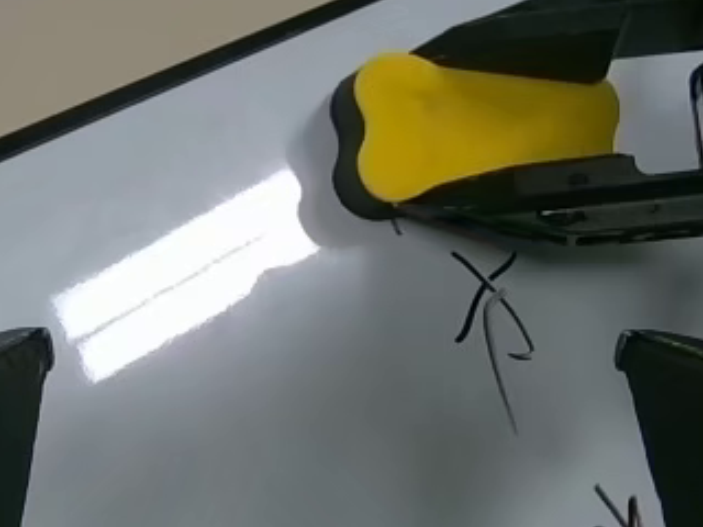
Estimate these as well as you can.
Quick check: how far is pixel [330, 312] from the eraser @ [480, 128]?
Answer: 5.4 centimetres.
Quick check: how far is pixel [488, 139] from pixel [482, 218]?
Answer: 1.8 centimetres.
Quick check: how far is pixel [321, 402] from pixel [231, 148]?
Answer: 5.9 centimetres.
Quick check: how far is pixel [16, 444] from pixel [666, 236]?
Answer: 15.9 centimetres.
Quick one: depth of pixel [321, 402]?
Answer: 18.1 centimetres.
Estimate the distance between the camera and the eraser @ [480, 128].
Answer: 20.0 centimetres.
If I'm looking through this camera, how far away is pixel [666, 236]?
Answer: 20.4 centimetres.
